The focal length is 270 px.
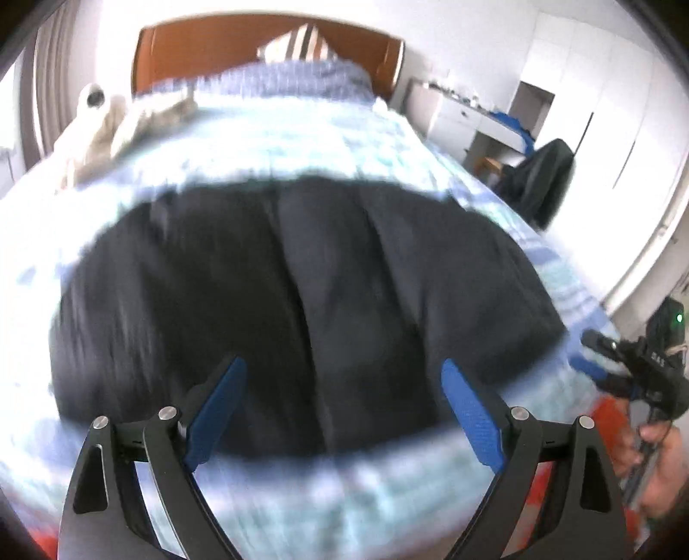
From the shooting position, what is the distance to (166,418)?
62 mm

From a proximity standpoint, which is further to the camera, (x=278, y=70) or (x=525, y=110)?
(x=525, y=110)

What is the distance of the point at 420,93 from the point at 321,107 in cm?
107.8

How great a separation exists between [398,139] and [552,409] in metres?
0.900

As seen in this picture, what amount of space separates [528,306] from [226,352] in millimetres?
285

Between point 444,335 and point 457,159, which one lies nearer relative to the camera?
point 444,335

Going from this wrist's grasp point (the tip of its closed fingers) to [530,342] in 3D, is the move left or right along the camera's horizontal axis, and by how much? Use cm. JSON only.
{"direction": "right", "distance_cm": 17.7}

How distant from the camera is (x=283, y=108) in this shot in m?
0.872

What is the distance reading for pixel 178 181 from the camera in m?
0.349

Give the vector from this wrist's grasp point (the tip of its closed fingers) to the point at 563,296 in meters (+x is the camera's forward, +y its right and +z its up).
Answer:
(0.245, 0.417, 0.016)

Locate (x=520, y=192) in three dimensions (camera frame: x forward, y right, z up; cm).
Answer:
(148.2, 124.3, 65.6)

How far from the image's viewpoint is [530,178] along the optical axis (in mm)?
1369

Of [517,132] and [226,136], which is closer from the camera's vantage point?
[226,136]

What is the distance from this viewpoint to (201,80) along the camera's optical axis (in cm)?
105.7

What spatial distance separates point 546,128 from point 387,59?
1492mm

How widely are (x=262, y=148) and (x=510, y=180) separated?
1.768 m

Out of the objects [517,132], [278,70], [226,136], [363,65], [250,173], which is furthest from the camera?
[517,132]

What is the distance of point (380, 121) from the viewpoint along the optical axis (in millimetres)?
1000

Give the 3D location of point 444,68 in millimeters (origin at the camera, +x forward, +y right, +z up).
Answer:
(1512, 828, 1786)

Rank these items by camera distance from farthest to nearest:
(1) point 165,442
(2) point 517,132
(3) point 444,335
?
(2) point 517,132, (3) point 444,335, (1) point 165,442

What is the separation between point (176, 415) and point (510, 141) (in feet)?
8.164

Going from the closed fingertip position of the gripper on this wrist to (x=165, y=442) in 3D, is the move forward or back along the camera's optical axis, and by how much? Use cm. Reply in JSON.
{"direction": "back", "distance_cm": 7.9}

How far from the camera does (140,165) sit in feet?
1.200

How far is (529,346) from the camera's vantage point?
0.199 metres

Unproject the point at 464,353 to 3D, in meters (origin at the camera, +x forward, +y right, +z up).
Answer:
(0.183, 0.092, -0.051)

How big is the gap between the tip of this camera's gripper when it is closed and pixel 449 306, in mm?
120

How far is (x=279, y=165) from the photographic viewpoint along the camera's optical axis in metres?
0.474
